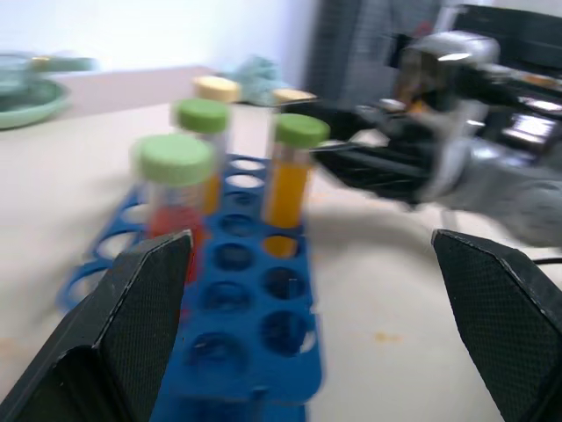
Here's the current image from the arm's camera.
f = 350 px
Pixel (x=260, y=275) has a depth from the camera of 20 cm.
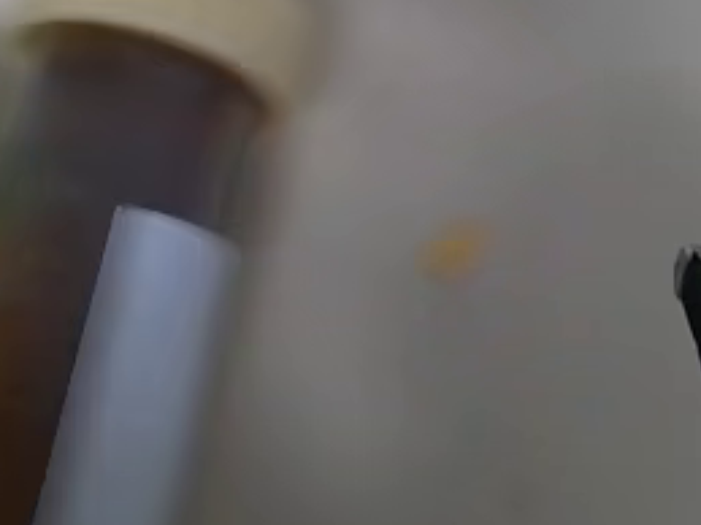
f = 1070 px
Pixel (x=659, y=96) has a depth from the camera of 14 cm.
